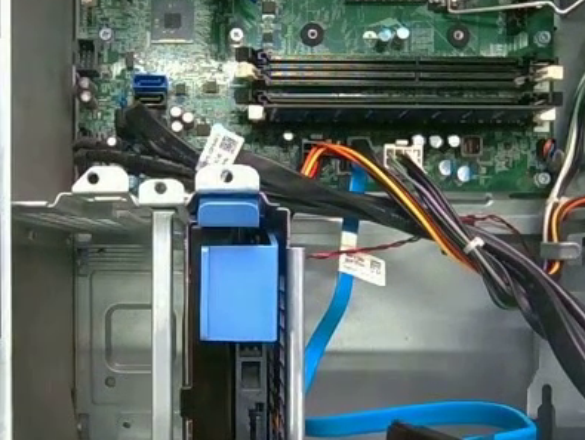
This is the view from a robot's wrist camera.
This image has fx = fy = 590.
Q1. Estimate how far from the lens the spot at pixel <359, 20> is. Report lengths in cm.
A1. Roughly 31.5 cm.

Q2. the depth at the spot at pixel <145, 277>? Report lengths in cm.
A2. Roughly 30.5 cm.

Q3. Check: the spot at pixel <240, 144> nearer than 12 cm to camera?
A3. No.

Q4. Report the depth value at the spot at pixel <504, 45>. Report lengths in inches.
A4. The depth is 12.7 in.

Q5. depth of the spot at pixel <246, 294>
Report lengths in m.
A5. Its depth is about 0.159 m.

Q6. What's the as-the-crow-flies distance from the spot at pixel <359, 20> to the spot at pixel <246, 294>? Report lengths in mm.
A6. ~204 mm

